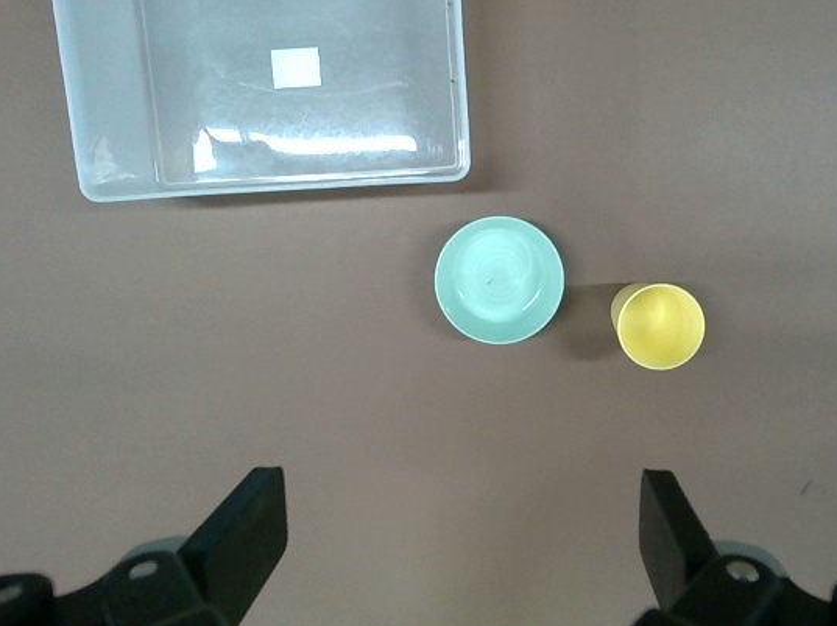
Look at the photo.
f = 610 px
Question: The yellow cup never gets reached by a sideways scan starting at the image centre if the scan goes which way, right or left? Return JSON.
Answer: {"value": "left"}

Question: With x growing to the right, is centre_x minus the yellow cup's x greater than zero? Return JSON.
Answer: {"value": "no"}

